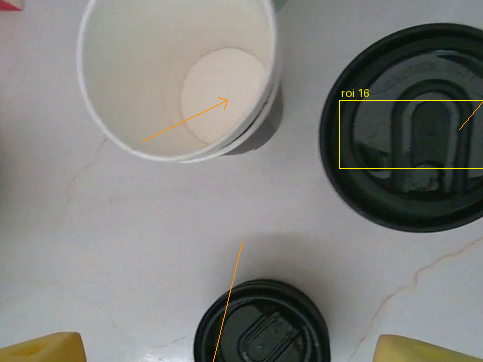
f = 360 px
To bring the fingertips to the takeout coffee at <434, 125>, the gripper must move 82 millimeters to the right, 42 millimeters up and 79 millimeters forward.
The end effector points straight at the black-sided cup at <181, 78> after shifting 30 millimeters to the left and 51 millimeters up.
